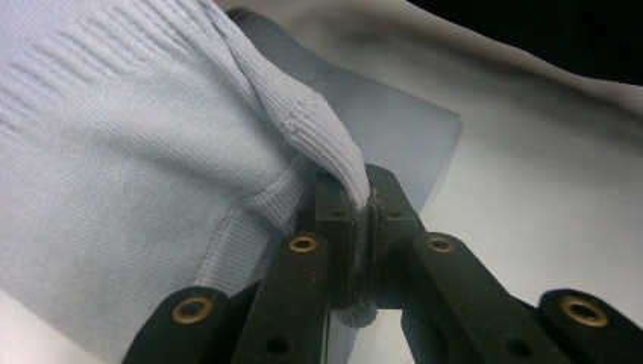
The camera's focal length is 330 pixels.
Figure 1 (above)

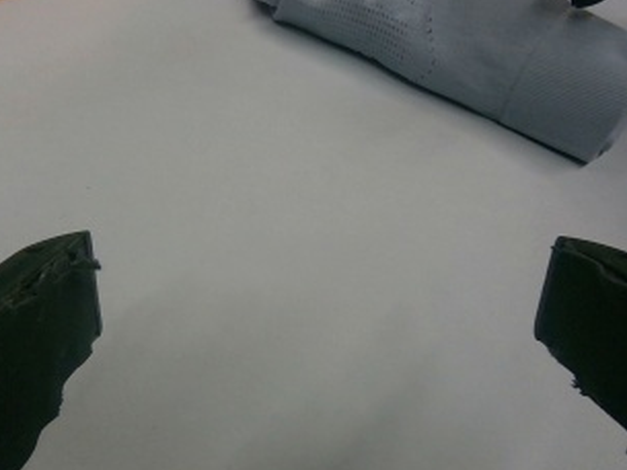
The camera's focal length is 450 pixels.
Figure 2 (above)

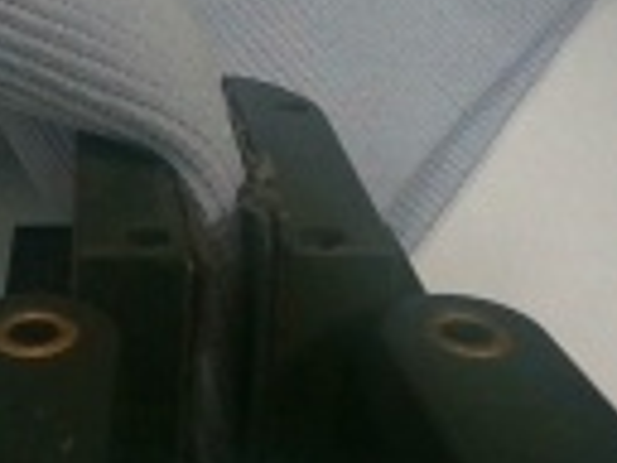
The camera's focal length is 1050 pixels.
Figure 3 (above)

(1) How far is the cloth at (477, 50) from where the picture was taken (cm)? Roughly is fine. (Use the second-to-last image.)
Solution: 27
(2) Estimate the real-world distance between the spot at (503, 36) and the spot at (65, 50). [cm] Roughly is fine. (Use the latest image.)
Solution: 8
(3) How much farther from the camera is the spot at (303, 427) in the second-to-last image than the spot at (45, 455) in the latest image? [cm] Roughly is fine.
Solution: 8
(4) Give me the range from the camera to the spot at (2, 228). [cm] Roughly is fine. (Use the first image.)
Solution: 13
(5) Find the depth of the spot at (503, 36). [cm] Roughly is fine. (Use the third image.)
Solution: 15
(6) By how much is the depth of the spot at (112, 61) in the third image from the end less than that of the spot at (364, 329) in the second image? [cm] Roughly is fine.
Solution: 6
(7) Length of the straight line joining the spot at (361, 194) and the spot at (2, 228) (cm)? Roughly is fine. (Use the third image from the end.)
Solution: 14
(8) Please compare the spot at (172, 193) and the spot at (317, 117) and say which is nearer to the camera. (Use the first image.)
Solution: spot at (317, 117)
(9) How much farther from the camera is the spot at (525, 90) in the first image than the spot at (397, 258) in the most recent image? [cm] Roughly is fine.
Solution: 10
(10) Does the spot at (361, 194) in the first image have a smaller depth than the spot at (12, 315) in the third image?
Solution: no
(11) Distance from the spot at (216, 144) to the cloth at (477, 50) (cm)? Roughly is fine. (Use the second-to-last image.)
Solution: 17
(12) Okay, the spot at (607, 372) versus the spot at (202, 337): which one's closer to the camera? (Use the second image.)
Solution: spot at (607, 372)
